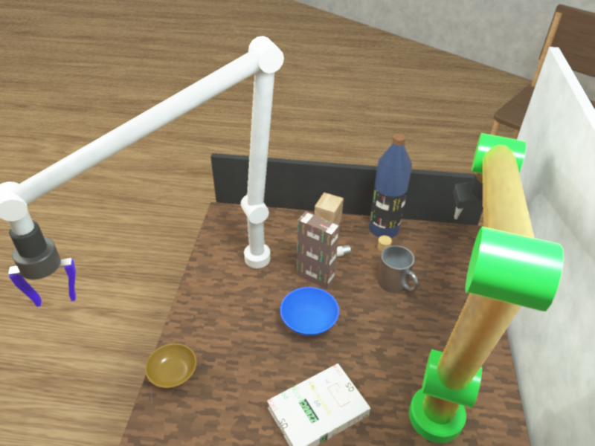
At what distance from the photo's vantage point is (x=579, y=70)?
7.944 feet

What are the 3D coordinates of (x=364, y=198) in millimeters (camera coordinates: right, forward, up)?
(207, 1625, 75)

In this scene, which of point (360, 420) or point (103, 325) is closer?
point (360, 420)

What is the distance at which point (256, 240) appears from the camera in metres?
1.34

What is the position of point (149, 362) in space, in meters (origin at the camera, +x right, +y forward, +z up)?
(-0.327, 1.151, -0.307)

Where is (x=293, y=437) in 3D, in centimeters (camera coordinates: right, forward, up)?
(-0.8, 102.5, -42.1)

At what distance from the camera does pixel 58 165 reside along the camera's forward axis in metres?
0.99

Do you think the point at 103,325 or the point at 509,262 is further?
the point at 103,325

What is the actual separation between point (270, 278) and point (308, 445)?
46.2 centimetres

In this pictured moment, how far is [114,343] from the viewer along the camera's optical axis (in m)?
2.00

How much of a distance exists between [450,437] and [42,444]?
4.455 feet

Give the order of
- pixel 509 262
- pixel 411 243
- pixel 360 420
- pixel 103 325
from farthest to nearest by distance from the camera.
pixel 103 325 > pixel 411 243 > pixel 360 420 > pixel 509 262

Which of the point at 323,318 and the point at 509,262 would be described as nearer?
the point at 509,262

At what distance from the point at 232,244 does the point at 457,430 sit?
74.1 cm

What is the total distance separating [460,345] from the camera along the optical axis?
80.3 cm

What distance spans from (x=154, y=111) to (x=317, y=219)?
45.1 centimetres

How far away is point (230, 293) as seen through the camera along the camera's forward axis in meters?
1.33

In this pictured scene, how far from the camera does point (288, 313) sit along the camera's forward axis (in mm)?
1263

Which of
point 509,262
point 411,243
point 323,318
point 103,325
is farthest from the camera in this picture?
point 103,325

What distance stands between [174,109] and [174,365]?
0.56 m

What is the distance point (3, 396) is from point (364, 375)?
4.544 ft

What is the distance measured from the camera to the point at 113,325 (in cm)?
206.0

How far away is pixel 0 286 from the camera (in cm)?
220.1
